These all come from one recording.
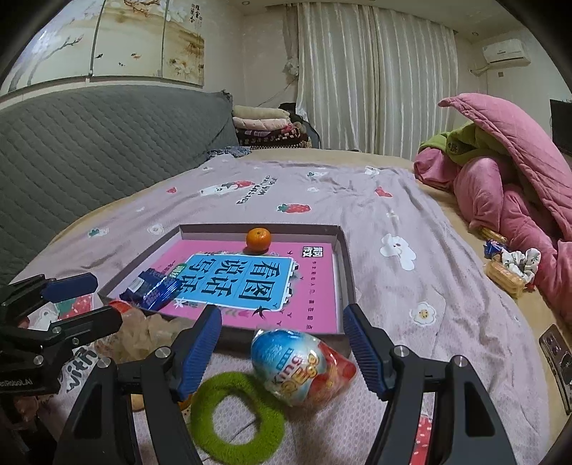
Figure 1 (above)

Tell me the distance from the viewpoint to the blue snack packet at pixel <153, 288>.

21.8 cm

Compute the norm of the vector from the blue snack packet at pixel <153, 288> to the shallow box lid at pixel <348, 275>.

22.3 cm

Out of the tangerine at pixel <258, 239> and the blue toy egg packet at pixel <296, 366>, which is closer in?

the blue toy egg packet

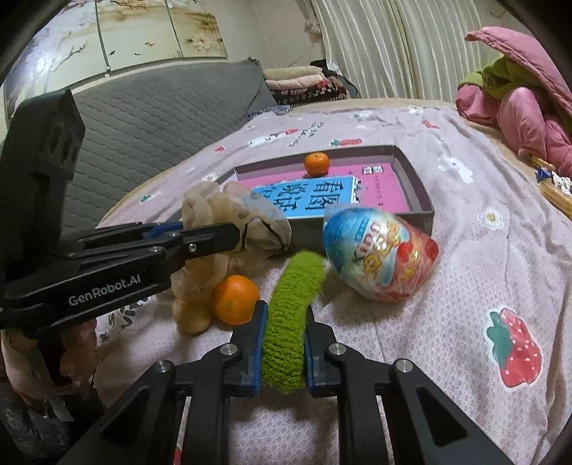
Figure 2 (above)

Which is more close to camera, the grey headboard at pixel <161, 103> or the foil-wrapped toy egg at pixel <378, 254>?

the foil-wrapped toy egg

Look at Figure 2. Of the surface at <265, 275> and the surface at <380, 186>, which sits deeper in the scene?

the surface at <380, 186>

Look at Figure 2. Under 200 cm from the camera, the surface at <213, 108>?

yes

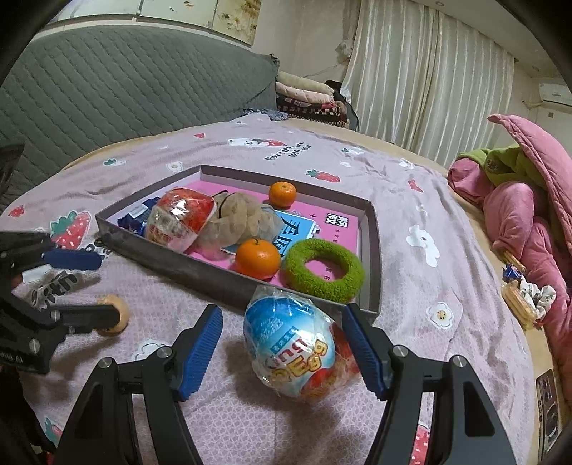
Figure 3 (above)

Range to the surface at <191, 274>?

16.1 cm

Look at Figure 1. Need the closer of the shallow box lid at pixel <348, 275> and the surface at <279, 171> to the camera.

the shallow box lid at pixel <348, 275>

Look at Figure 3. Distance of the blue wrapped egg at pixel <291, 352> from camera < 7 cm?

no

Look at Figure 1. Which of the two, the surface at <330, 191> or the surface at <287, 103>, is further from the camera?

the surface at <287, 103>

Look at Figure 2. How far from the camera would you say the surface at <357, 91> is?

193.7 cm

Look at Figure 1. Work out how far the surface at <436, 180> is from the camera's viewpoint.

68.3 cm

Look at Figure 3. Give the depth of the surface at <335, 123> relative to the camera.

164.2 cm

